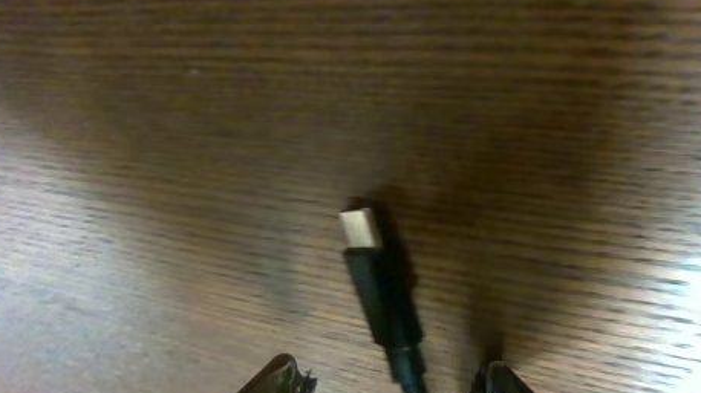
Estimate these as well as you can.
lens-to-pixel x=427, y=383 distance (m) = 0.103
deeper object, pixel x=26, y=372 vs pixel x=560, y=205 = pixel x=26, y=372
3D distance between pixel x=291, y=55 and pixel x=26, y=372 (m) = 0.173
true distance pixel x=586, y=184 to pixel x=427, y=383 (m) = 0.055
